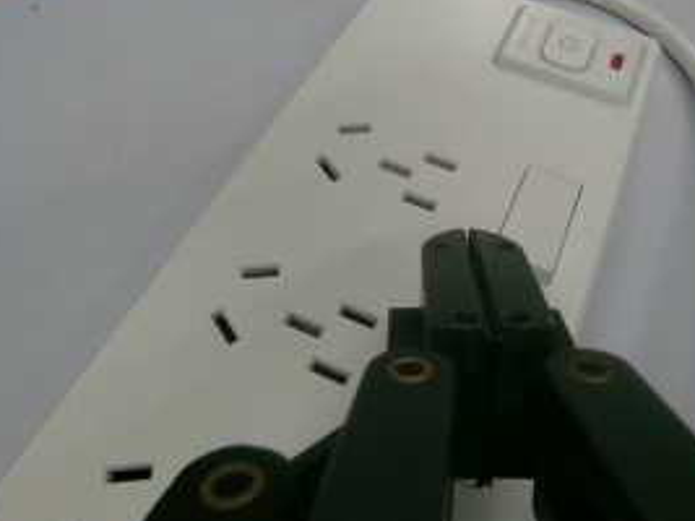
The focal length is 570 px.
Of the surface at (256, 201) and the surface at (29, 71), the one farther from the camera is the surface at (29, 71).
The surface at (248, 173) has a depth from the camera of 5 in.
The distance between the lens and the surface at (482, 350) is 3 in.
